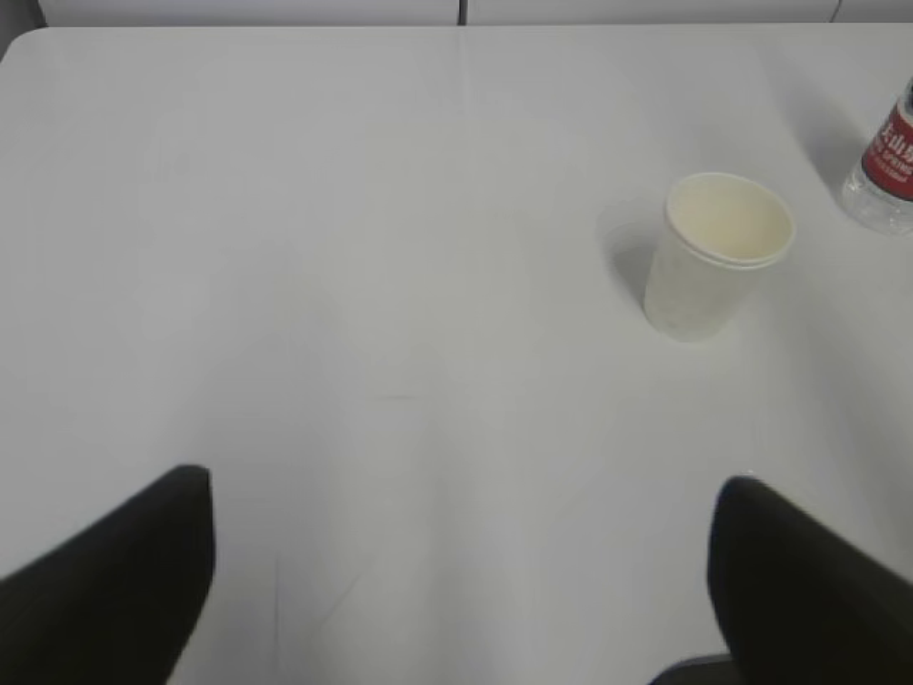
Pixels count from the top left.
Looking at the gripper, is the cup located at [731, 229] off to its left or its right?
right
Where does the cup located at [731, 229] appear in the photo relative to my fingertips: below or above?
above
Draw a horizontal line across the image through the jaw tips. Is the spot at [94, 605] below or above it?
below
